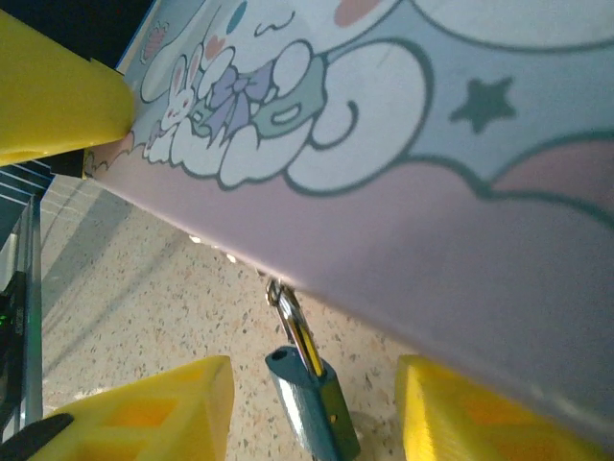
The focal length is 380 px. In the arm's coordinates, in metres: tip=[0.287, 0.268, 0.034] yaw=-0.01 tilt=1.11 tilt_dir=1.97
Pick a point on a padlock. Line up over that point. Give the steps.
Padlock: pixel (305, 379)
Spot straight below the gripper: (314, 374)
Gap right in the image ≈ -0.003 m
Gap up in the image ≈ -0.001 m
Image right, in the arm's axes = (cos(yaw), sin(yaw)) = (cos(-0.01), sin(-0.01)) = (1.000, -0.010)
Image up, in the arm's axes = (-sin(yaw), cos(yaw)) = (0.010, 1.000)
Move = gap right × image right + gap up × image up = -0.003 × (1.000, -0.010) + (-0.001) × (0.010, 1.000) = (-0.003, -0.001) m
Goal = tip + move = (0.287, 0.268) + (-0.003, -0.001) = (0.284, 0.267) m
Length of the move = √((-0.003)² + (-0.001)²) = 0.003 m
Lined up before moving (within 0.02 m)? 0.003 < 0.02, so yes
